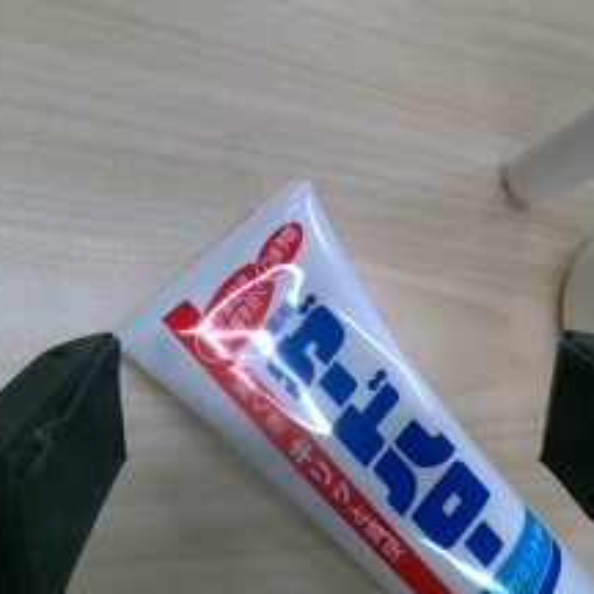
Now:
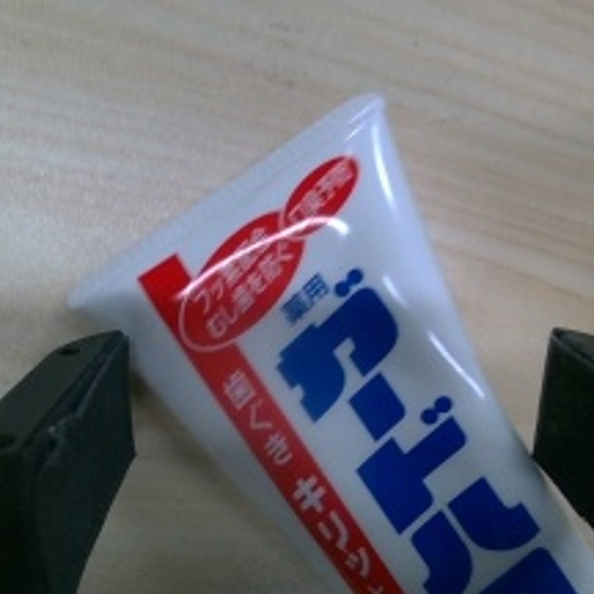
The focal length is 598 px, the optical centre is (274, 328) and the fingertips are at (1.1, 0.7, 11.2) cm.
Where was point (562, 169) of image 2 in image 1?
[441, 213]
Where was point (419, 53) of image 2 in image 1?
[330, 145]
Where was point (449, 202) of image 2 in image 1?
[366, 245]
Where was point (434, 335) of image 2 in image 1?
[369, 335]
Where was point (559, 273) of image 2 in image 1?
[451, 287]
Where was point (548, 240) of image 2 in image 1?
[439, 264]
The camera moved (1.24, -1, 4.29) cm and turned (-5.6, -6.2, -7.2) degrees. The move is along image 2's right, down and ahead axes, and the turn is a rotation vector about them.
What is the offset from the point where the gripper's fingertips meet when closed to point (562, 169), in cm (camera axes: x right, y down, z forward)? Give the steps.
Match in image 1: (441, 213)
Lens distortion: small, but the shift is too small to rely on once the turn is undone
Depth by eye ≈ 13.4 cm
Right of the camera = (x - centre x) · depth / focal length = (562 - 274) · 13.4 / 598 = 6.5 cm
Down from the camera = (y - centre y) · depth / focal length = (169 - 328) · 13.4 / 598 = -3.6 cm
Offset = (right, down, depth) - fingertips = (6.5, -3.6, 13.4) - (1.1, 0.7, 11.2) = (5.4, -4.3, 2.2) cm
Would closing now pinch that exact spot? no
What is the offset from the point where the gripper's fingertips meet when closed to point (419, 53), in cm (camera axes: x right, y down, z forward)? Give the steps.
Match in image 1: (330, 145)
Lens distortion: small
With the camera's turn undone = (330, 145) rotated by (5.6, 6.2, 7.2) degrees = (427, 88)
Parallax in y = 88 - 53 = 35 px
Pixels from centre = 88 - 328 = -240 px
Depth = (focal length · move down - pixels from centre · move ahead) / parallax = (598 · (-1) - (-240) · 4.29) / 35 = (-598 - (-1029.6)) / 35 = 431.6 / 35 = 12.3 cm
Right of the camera = (x - centre x) · depth / focal length = (419 - 274) · 12.3 / 598 = 3.0 cm
Down from the camera = (y - centre y) · depth / focal length = (53 - 328) · 12.3 / 598 = -5.7 cm
Offset = (right, down, depth) - fingertips = (3.0, -5.7, 12.3) - (1.1, 0.7, 11.2) = (1.9, -6.4, 1.1) cm
Would closing now pinch that exact spot? no
